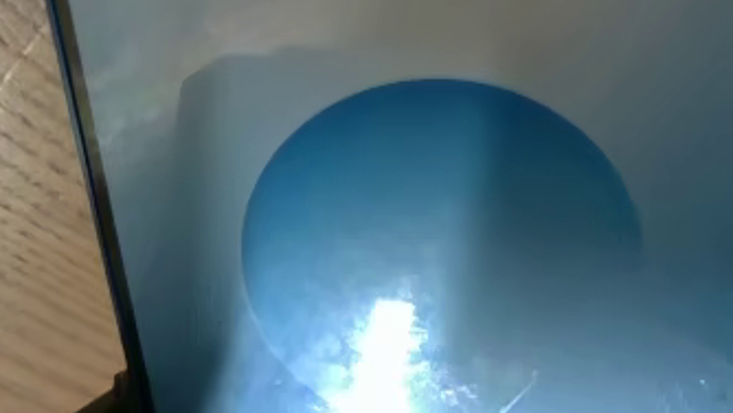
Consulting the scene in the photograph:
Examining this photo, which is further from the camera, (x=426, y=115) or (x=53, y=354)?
(x=53, y=354)

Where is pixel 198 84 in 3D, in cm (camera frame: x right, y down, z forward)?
(-1.7, -1.2, 7.5)

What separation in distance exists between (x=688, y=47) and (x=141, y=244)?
6.2 centimetres

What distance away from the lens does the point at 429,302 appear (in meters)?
0.08

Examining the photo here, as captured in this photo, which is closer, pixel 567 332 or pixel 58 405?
pixel 567 332

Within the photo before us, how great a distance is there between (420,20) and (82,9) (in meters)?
0.03

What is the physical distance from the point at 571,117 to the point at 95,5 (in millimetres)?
48

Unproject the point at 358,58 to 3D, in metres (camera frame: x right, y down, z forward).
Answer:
(-0.001, -0.015, 0.071)

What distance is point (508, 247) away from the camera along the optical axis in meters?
0.08

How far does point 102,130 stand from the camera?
0.08 m

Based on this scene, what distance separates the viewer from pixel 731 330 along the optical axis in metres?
0.08

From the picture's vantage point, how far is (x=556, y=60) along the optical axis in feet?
0.22

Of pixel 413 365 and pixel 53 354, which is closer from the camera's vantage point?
pixel 413 365

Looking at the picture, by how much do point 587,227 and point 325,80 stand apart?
1.24 inches

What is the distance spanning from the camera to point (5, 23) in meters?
0.13

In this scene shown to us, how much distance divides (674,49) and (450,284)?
3.4cm

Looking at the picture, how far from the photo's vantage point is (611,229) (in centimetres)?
7.4

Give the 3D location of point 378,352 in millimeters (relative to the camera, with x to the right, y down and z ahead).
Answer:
(2, 17, 85)

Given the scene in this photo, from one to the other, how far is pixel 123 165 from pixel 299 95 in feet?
0.07

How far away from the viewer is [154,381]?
0.299 feet

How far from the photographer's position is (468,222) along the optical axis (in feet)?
0.25
